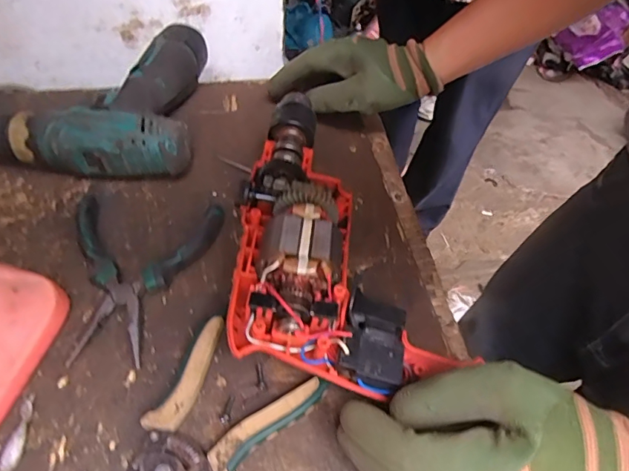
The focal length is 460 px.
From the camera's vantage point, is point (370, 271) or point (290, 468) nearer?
point (290, 468)

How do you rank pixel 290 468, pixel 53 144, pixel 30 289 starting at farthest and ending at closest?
pixel 53 144
pixel 30 289
pixel 290 468

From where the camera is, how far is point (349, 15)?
1941mm

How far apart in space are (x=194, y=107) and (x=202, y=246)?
0.640 ft

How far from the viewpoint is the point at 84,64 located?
22.16 inches

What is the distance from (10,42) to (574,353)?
73.9cm

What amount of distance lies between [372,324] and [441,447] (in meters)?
0.099

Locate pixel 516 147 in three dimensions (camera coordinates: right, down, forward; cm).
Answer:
(78.5, -34.2, 177.9)

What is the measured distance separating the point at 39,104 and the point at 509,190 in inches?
57.19

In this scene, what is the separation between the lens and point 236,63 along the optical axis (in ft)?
1.907

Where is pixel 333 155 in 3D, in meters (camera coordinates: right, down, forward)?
(0.019, -0.079, 0.459)

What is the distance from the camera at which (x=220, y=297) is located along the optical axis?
0.355 meters

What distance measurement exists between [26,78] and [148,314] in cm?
40.4

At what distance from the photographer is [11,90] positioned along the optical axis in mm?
488

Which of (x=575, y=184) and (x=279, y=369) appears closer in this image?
(x=279, y=369)

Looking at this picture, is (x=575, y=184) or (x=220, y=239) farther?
(x=575, y=184)

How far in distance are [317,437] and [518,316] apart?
16.75 inches

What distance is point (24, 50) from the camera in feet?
1.773

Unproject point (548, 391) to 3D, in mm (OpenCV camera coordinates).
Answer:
(123, 82, 236)

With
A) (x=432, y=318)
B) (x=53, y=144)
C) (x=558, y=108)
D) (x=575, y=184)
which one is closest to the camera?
(x=432, y=318)

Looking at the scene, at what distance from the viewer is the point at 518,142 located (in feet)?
5.897

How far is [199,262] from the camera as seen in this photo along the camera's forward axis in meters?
0.368

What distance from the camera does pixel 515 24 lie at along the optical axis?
410 mm
